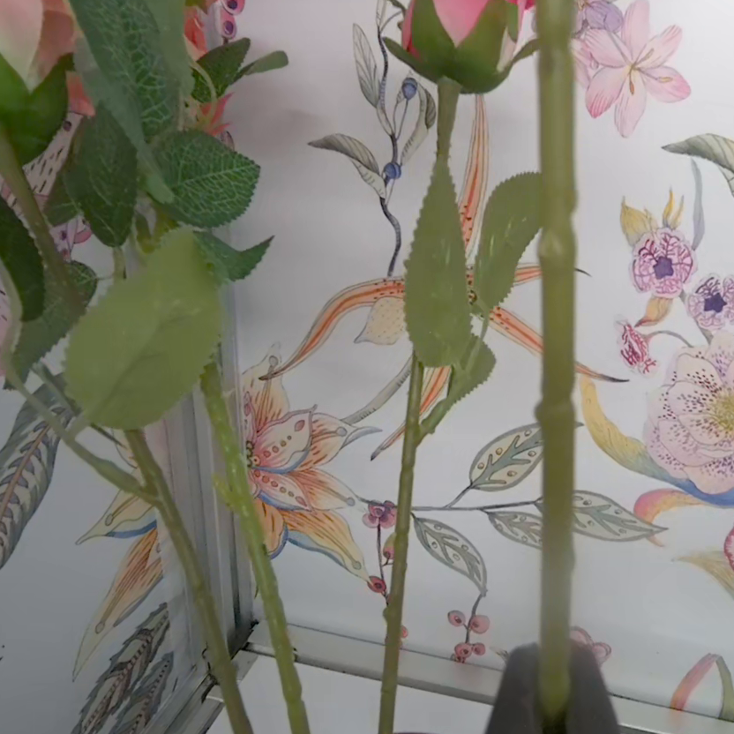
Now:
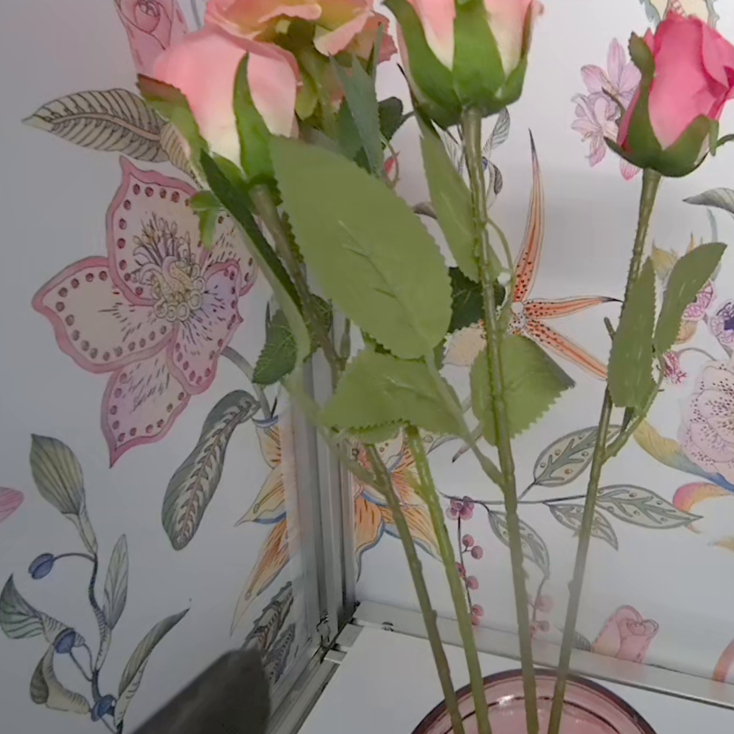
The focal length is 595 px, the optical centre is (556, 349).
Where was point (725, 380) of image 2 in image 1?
[702, 371]
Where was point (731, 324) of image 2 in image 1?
[713, 303]
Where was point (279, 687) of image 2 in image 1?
[149, 732]
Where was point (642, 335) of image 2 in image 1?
moved
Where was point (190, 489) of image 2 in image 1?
out of view
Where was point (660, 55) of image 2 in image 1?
moved
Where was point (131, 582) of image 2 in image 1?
out of view
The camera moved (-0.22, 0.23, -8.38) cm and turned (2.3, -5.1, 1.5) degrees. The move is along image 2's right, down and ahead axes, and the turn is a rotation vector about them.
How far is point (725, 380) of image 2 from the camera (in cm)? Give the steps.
In image 1: (702, 371)
Lens distortion: small
With the camera's turn undone = (702, 371) rotated by (-2.3, 5.1, -1.5) degrees = (761, 391)
Shift in x = 761 - 725 = 36 px
Pixels from centre = 761 - 556 = 205 px
Depth = (focal length × move right - pixels from centre × move ahead) / shift = (595 × (-0.22) - 205 × (-8.38)) / 36 = (-130.9 - (-1717.9)) / 36 = 1587 / 36 = 44.1 cm
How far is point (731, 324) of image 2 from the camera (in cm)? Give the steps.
In image 1: (713, 303)
Lens distortion: small
With the camera's turn undone = (713, 303) rotated by (-2.3, 5.1, -1.5) degrees = (770, 321)
Shift in x = 770 - 731 = 39 px
Pixels from centre = 770 - 556 = 214 px
Depth = (focal length × move right - pixels from centre × move ahead) / shift = (595 × (-0.22) - 214 × (-8.38)) / 39 = (-130.9 - (-1793.32)) / 39 = 1662.42 / 39 = 42.6 cm
